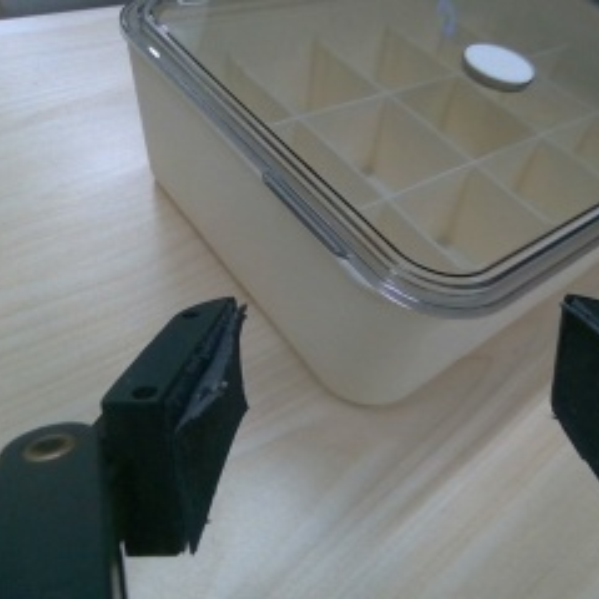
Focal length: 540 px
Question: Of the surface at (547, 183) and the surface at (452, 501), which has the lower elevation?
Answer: The surface at (452, 501).

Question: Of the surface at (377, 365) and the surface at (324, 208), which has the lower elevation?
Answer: The surface at (377, 365).

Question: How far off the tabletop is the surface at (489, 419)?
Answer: 0mm.

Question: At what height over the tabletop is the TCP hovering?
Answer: 104mm.

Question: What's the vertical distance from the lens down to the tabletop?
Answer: 193mm.

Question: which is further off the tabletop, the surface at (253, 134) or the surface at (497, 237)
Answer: The surface at (253, 134).

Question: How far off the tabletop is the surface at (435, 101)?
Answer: 38mm.

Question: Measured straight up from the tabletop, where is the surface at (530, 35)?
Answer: 47mm.

